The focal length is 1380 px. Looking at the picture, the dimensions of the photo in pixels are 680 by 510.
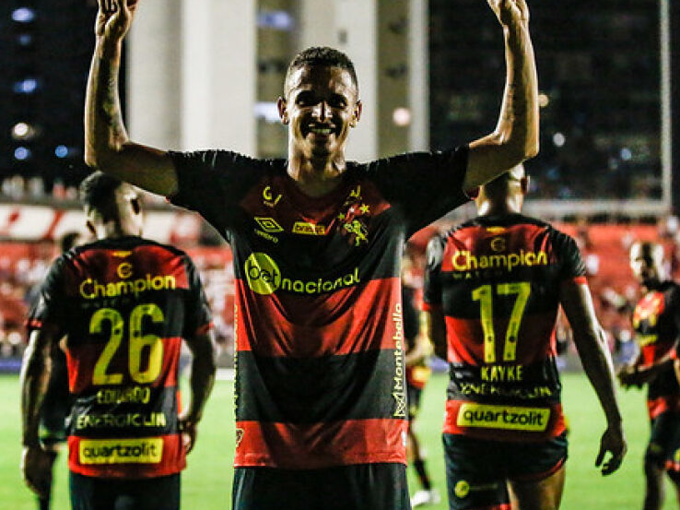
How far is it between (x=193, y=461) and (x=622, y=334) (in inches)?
1217

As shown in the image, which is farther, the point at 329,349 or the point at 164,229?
the point at 164,229

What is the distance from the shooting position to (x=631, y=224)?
68.9m

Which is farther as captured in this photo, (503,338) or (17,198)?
(17,198)

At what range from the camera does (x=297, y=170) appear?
452 centimetres

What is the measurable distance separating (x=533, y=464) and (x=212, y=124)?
2768 inches

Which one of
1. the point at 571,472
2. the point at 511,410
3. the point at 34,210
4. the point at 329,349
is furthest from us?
the point at 34,210

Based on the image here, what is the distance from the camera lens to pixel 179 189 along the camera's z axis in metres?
4.53

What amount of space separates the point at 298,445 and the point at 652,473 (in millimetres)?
6480

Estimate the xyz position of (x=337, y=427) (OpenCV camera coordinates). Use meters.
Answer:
(-0.01, 0.54, 4.35)

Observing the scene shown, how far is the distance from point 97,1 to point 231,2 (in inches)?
2893

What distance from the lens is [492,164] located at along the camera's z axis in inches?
177

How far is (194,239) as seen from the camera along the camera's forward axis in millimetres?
62774

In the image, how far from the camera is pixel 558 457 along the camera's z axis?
6675 millimetres

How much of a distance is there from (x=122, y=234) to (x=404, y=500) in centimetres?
263

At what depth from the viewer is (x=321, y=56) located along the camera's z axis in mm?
4452

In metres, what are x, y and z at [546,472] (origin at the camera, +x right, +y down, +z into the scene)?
(0.98, 1.03, 6.62)

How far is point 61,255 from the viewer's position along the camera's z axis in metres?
6.87

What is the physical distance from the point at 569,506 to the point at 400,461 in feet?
31.8

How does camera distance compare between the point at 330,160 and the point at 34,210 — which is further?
the point at 34,210

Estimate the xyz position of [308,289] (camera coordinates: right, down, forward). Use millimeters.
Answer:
(-101, 108, 4387)

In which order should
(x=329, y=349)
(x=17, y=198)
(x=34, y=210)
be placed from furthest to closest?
(x=17, y=198) > (x=34, y=210) > (x=329, y=349)

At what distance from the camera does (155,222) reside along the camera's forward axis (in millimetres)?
60873
